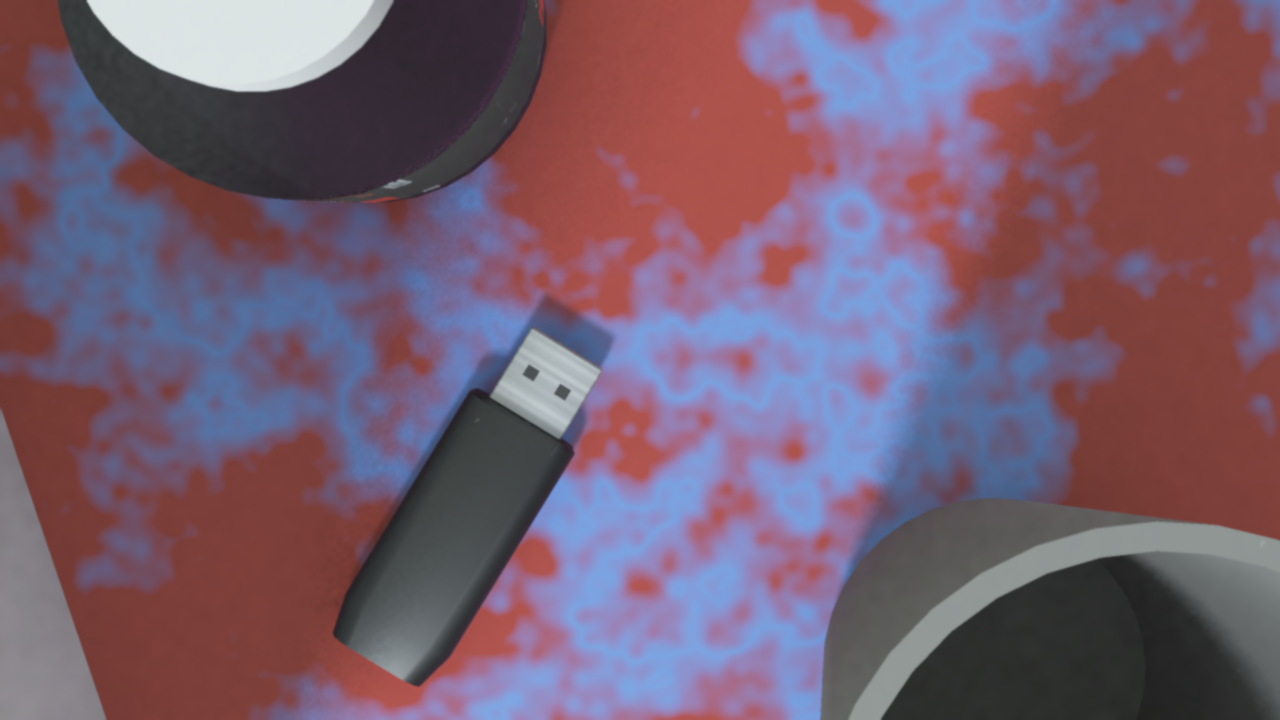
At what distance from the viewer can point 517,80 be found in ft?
0.99

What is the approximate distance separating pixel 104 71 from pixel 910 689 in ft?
0.53

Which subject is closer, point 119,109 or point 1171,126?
point 119,109

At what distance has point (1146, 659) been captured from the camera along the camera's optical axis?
0.36 meters

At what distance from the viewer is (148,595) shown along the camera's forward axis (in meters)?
0.36

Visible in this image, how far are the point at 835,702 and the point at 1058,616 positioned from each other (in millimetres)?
90

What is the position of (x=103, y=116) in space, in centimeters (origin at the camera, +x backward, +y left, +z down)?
(-35.6, 7.8, -3.5)

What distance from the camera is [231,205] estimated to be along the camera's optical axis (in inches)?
14.04

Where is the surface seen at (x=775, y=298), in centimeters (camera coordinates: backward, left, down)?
(-35.8, -2.0, -0.9)

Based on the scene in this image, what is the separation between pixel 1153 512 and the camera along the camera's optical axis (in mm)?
361

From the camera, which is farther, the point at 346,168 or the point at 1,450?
the point at 1,450

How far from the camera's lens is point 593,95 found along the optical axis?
35.6cm

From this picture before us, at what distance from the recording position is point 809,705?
0.36 m

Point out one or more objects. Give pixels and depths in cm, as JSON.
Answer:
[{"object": "USB stick", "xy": [466, 512], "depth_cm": 35.0}]

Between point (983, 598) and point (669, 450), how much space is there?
116 millimetres

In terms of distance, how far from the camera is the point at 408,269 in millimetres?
357

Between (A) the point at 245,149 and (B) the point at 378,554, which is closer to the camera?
(A) the point at 245,149

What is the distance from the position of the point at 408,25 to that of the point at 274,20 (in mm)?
24
